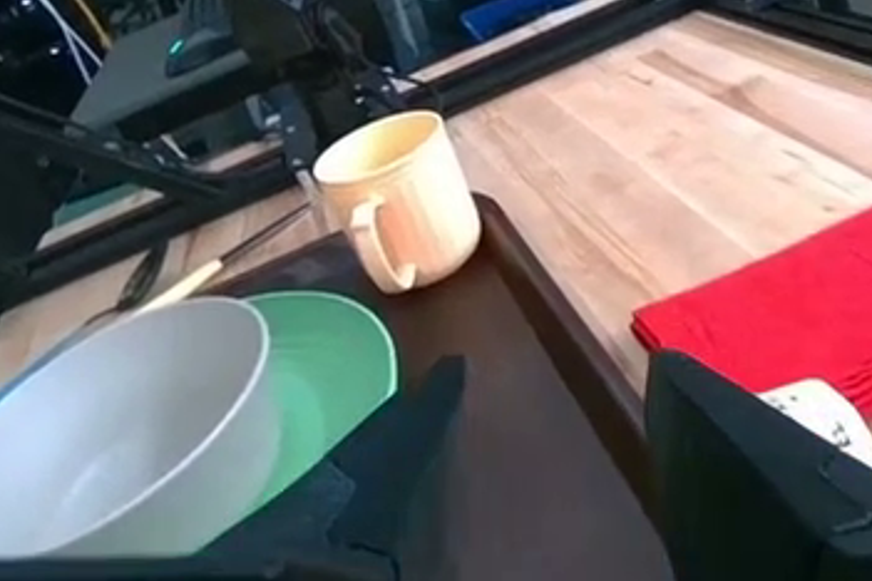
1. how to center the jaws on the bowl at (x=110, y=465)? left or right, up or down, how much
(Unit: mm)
left by 213; down by 211
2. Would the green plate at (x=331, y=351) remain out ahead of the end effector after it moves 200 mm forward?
yes
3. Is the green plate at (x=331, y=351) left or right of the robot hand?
left
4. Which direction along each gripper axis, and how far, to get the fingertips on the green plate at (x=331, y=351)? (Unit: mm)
left by 94; down by 160; forward by 310
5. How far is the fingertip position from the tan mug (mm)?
366
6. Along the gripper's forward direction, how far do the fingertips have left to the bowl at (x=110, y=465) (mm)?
273
